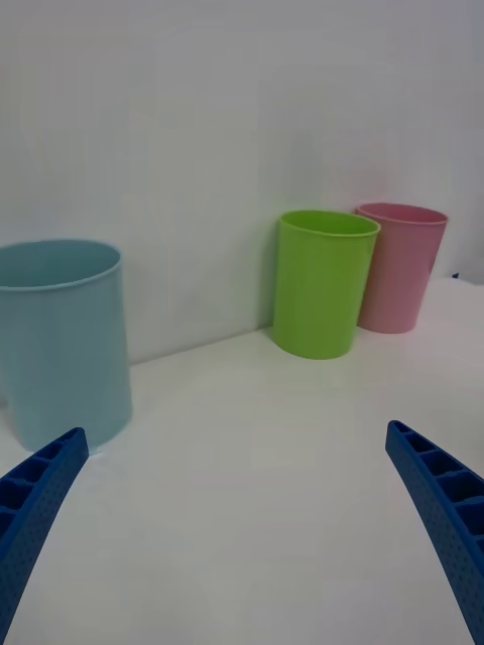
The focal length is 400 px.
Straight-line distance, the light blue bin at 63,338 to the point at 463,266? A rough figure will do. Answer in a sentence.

Taking depth into account, the light blue bin at 63,338 and the point at 463,266 are 104 cm apart.

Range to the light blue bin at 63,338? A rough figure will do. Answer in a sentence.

From where the picture was taken, the light blue bin at 63,338 is about 41 cm away.

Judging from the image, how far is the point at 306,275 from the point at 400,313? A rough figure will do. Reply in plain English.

Straight-line distance, the point at 306,275 to the point at 400,313: 25 cm.

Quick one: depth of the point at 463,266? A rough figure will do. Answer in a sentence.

The point at 463,266 appears at a camera distance of 107 cm.

